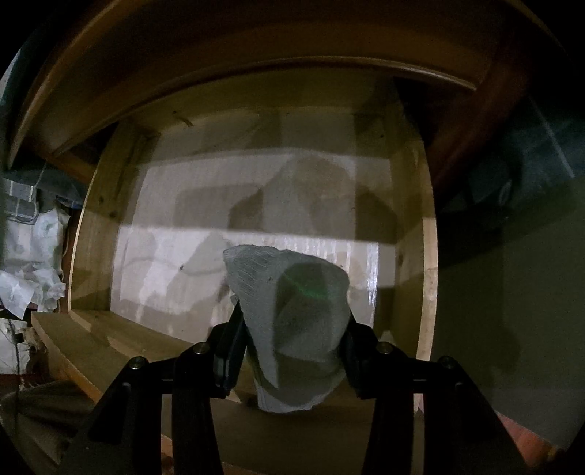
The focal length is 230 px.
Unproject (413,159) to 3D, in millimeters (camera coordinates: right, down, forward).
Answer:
(90, -66, 138)

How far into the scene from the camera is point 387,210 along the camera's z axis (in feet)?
0.64

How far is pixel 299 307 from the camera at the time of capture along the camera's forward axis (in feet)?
0.31

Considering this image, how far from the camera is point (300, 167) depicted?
8.62 inches

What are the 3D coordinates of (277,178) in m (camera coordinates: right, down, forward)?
(-0.014, -0.072, 0.221)

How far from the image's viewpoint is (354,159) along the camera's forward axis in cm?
21.0

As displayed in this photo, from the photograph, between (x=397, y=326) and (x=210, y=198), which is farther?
(x=210, y=198)

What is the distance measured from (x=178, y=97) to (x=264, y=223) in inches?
7.68

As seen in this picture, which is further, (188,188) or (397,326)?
(188,188)

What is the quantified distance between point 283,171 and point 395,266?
14.3cm

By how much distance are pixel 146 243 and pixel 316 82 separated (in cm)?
26.8

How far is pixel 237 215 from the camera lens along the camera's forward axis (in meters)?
0.22

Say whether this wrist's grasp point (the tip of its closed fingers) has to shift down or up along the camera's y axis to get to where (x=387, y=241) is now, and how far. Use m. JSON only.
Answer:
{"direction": "up", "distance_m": 0.044}

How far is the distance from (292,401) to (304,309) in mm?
51

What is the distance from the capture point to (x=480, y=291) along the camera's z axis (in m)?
0.17

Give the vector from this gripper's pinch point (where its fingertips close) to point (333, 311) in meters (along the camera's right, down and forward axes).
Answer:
(0.017, -0.010, -0.036)

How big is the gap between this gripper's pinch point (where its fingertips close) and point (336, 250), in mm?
86

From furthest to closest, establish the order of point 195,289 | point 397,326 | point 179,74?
1. point 195,289
2. point 397,326
3. point 179,74

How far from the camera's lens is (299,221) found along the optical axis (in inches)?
8.21

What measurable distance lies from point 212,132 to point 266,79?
103 mm

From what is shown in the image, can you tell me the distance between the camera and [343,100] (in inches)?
8.28

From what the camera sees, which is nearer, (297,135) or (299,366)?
(299,366)

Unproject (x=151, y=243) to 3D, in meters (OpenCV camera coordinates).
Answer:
(-0.168, -0.007, 0.236)

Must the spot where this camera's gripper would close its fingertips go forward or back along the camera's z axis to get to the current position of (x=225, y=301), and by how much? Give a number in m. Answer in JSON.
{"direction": "forward", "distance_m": 0.077}

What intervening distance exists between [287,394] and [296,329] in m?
0.04

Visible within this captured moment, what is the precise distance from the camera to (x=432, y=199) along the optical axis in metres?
0.13

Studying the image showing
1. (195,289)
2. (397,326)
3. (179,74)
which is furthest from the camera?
(195,289)
